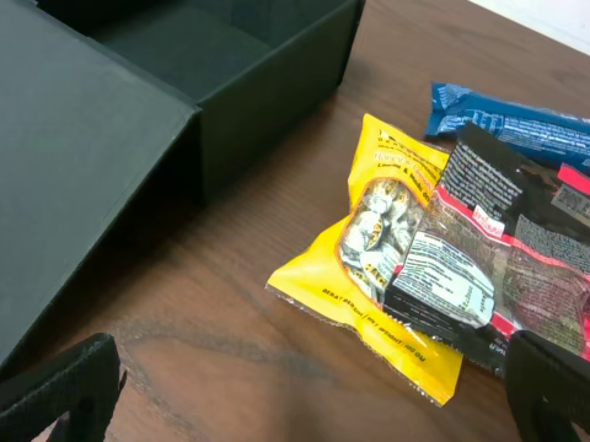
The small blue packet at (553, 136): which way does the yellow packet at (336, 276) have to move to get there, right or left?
Right
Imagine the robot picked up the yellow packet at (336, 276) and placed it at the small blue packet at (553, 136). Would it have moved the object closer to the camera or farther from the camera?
Farther
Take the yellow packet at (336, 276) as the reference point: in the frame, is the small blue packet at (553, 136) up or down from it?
Up
